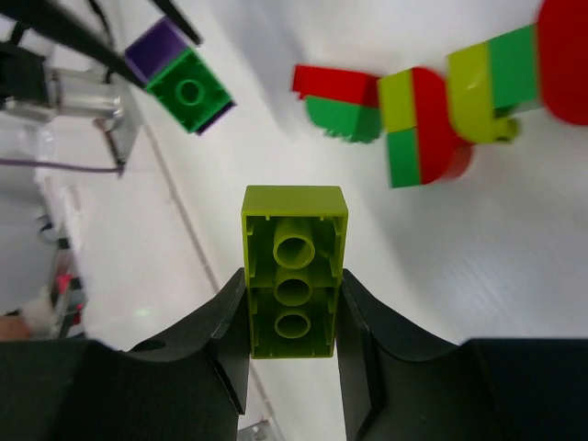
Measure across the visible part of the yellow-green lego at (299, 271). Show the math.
Real size ≈ 3.1 cm
Endpoints: (245, 271), (342, 271)
Apparent size = 342 - 245 = 97 px
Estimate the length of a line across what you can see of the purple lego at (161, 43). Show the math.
Real size ≈ 3.2 cm
Endpoints: (132, 69), (177, 30)
Apparent size = √((177 - 132)² + (69 - 30)²) = 60 px
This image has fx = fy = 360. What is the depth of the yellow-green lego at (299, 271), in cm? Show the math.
Depth = focal length · real size / apparent size = 360 · 3.1 / 97 = 11.5 cm
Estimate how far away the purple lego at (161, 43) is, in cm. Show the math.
Depth = focal length · real size / apparent size = 360 · 3.2 / 60 = 19.2 cm
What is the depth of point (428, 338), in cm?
7.8
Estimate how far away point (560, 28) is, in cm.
14.7
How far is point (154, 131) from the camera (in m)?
0.483
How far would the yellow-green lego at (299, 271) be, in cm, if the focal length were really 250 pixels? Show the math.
Depth = focal length · real size / apparent size = 250 · 3.1 / 97 = 8.0 cm
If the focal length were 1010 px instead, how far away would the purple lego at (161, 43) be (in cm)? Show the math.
Depth = focal length · real size / apparent size = 1010 · 3.2 / 60 = 53.9 cm
